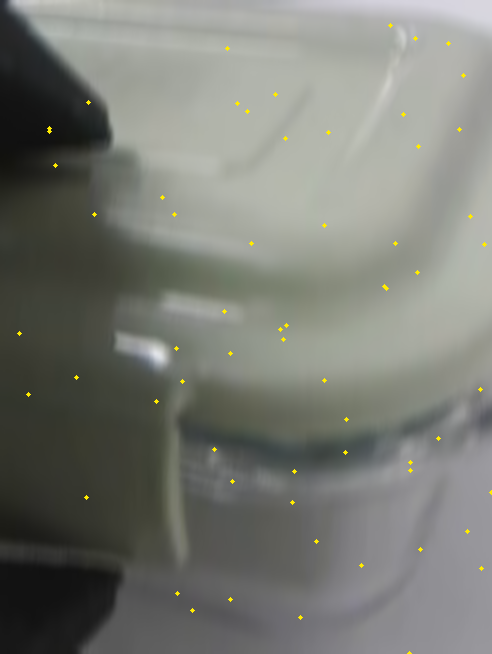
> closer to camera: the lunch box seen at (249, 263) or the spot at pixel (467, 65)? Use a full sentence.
Between the lunch box seen at (249, 263) and the spot at pixel (467, 65), the one more in the foreground is the lunch box seen at (249, 263).
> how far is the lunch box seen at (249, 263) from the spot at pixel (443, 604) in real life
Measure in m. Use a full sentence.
Taking depth into account, the spot at pixel (443, 604) and the lunch box seen at (249, 263) are 0.081 m apart.
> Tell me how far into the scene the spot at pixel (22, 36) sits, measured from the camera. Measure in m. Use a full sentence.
The z-distance from the camera to the spot at pixel (22, 36) is 0.095 m.
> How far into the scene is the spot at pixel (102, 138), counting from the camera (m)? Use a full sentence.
Along the camera's viewing axis, the spot at pixel (102, 138) is 0.115 m out.
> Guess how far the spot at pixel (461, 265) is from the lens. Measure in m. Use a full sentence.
Measured from the camera, the spot at pixel (461, 265) is 0.105 m away.
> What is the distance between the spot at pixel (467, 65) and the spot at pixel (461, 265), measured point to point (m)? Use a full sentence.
From the spot at pixel (467, 65) to the spot at pixel (461, 265) it is 0.047 m.
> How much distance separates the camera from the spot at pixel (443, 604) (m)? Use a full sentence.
The spot at pixel (443, 604) lies at roughly 0.154 m from the camera.
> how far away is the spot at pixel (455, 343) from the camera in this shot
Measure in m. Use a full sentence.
The depth of the spot at pixel (455, 343) is 0.098 m.
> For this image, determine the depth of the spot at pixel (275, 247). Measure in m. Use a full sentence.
The range from the camera to the spot at pixel (275, 247) is 0.101 m.
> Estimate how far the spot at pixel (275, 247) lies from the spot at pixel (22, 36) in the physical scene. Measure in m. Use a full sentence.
Between the spot at pixel (22, 36) and the spot at pixel (275, 247), the distance is 0.032 m.
